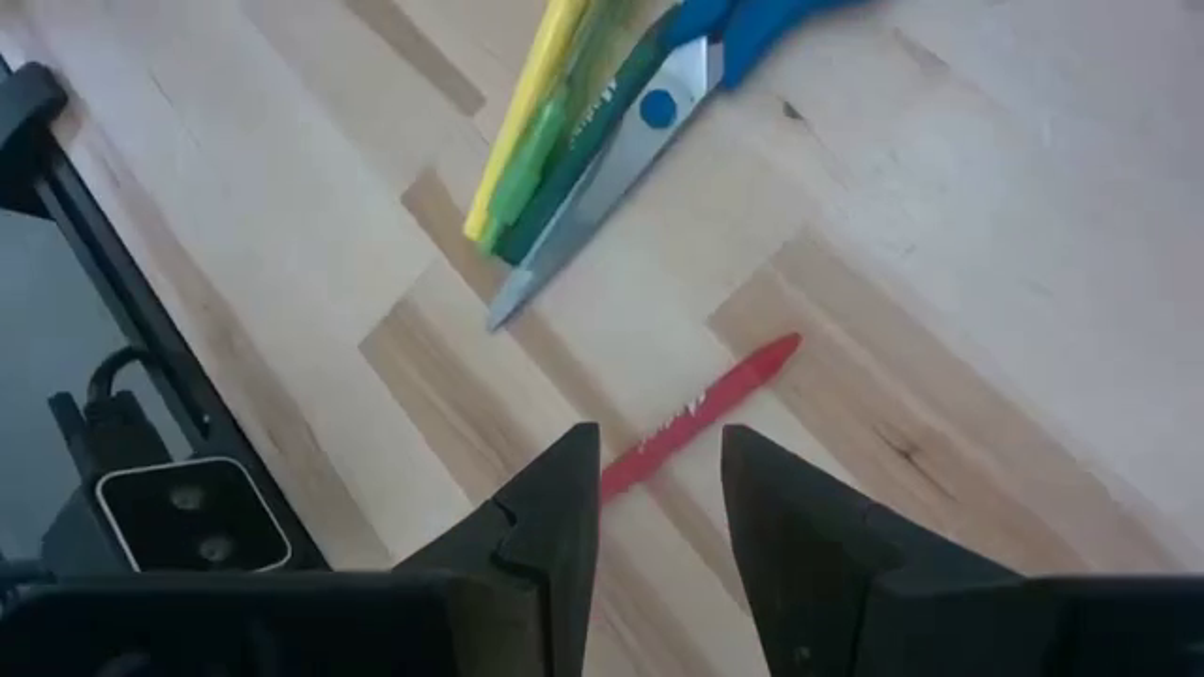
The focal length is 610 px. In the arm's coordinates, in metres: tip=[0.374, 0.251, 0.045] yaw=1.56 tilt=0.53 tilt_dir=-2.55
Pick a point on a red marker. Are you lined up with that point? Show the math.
Red marker: pixel (636, 463)
Where the gripper would land: (708, 425)
Error right in the image ≈ -0.020 m
Error up in the image ≈ -0.011 m
Image right, in the arm's axes = (cos(yaw), sin(yaw)) = (cos(1.56), sin(1.56)) = (0.011, 1.000)
Image up, in the arm's axes = (-sin(yaw), cos(yaw)) = (-1.000, 0.011)
Move = error right · image right + error up · image up = -0.020 · (0.011, 1.000) + (-0.011) · (-1.000, 0.011) = (0.011, -0.020) m
Goal = tip + move = (0.374, 0.251) + (0.011, -0.020) = (0.385, 0.231) m
Distance to move = √(0.011² + (-0.020)²) = 0.023 m
Lined up (within 0.02 m)? 0.023 ≥ 0.02, so no
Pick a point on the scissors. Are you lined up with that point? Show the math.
Scissors: pixel (697, 55)
Where the gripper would land: (708, 425)
Error right in the image ≈ -0.002 m
Error up in the image ≈ 0.101 m
Image right, in the arm's axes = (cos(yaw), sin(yaw)) = (cos(1.56), sin(1.56)) = (0.011, 1.000)
Image up, in the arm's axes = (-sin(yaw), cos(yaw)) = (-1.000, 0.011)
Move = error right · image right + error up · image up = -0.002 · (0.011, 1.000) + 0.101 · (-1.000, 0.011) = (-0.101, -0.001) m
Goal = tip + move = (0.374, 0.251) + (-0.101, -0.001) = (0.273, 0.250) m
Distance to move = √((-0.101)² + (-0.001)²) = 0.101 m
Lined up (within 0.02 m)? 0.101 ≥ 0.02, so no
